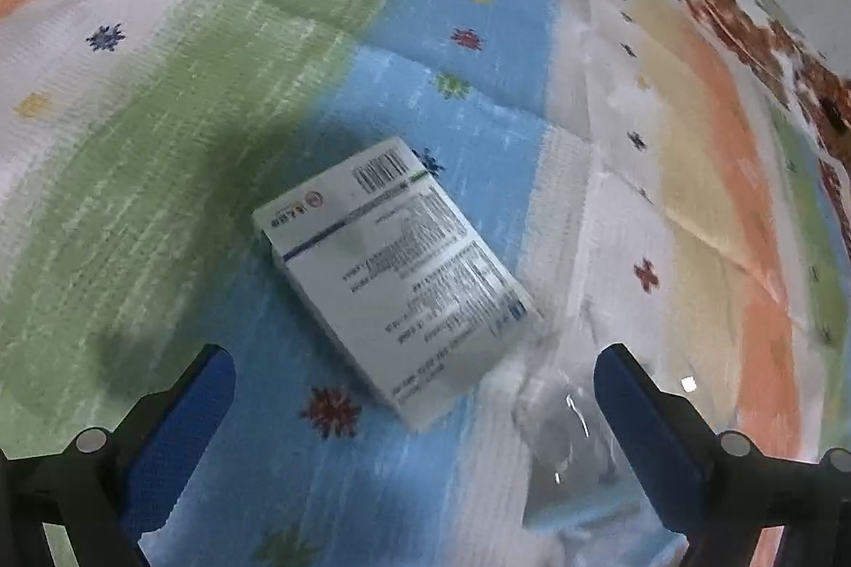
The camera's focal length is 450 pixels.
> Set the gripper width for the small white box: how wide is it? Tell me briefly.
Close to 9.6 centimeters.
